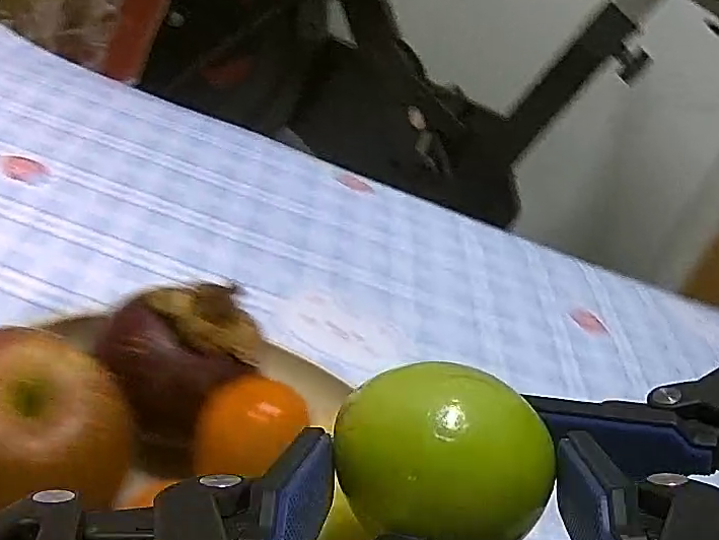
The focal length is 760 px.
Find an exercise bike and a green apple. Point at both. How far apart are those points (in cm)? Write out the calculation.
Exercise bike: at (244, 50), depth: about 118.0 cm
Green apple: at (442, 453), depth: about 14.1 cm
Offset across the image: about 51.2 cm
Depth offset = 118.0 - 14.1 = 103.9 cm
Distance = sqrt(offset across the image^2 + depth offset^2) = sqrt(51.2^2 + 103.9^2) = 115.8 cm
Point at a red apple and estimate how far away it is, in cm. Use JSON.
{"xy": [19, 412], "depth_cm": 16.9}
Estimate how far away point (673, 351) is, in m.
0.501
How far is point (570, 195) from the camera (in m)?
1.399
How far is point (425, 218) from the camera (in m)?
0.502
